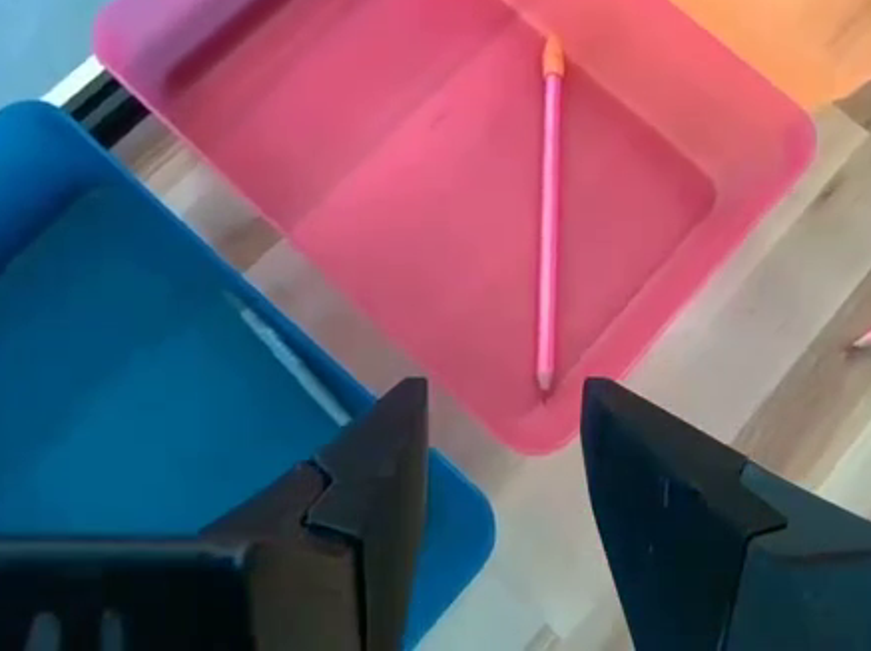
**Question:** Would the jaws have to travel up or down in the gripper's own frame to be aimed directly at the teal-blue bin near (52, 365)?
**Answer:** In the gripper frame, the vertical direction toward the teal-blue bin near (52, 365) is down.

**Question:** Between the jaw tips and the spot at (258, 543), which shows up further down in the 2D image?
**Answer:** The spot at (258, 543) is further down in the 2D image.

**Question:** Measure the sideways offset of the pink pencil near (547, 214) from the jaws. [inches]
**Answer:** Measured sideways from the fingers, the position of the pink pencil near (547, 214) is 1.3 inches right.

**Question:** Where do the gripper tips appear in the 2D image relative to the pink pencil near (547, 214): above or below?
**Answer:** In the 2D image, the gripper tips are below the pink pencil near (547, 214).

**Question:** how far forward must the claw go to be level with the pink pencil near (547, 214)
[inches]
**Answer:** Only counting the approach direction, the pink pencil near (547, 214) is forward of the fingertip plane by 8.5 inches.

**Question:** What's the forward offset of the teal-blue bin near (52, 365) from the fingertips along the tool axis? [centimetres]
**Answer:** The teal-blue bin near (52, 365) lies ahead of the gripper tips, along the gripper axis, by 17.1 centimetres.

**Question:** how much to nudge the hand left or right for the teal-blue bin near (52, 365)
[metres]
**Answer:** In the left-right direction, the teal-blue bin near (52, 365) is displaced from the claw by 0.198 metres left.

